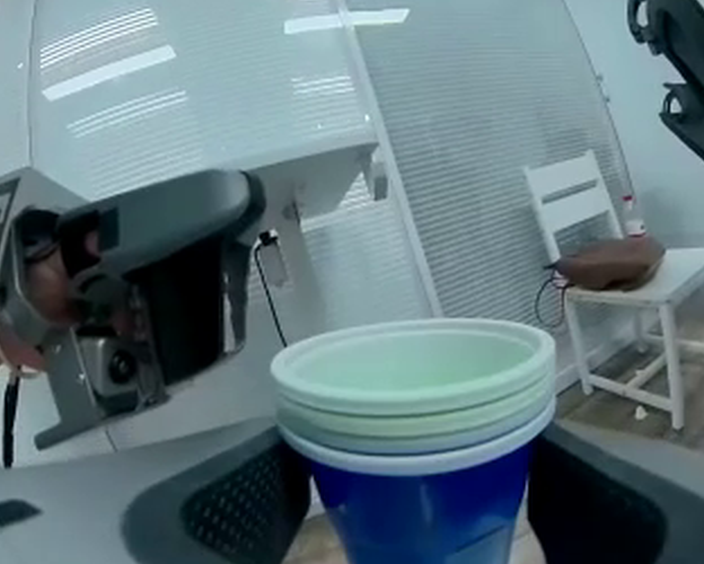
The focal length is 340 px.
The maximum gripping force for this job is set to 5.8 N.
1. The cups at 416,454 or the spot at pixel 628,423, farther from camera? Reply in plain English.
The spot at pixel 628,423 is the more distant one.
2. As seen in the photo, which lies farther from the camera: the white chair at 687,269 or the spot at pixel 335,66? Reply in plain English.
It's the spot at pixel 335,66.
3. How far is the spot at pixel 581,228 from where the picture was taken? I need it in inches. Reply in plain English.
I'd say 43.5 inches.
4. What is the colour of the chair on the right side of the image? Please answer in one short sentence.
The chair is white.
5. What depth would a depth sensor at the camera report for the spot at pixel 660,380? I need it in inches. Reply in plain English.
Roughly 34.5 inches from the viewpoint.
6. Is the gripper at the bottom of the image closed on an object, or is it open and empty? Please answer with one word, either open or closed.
Closed
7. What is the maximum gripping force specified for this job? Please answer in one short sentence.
The maximum gripping force is 5.8 N.
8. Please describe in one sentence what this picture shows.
A gripper holds a stack of nested cups in a room with slatted blinds, a chair with a brown object on its seat, and dark grey mechanical equipment on the left.
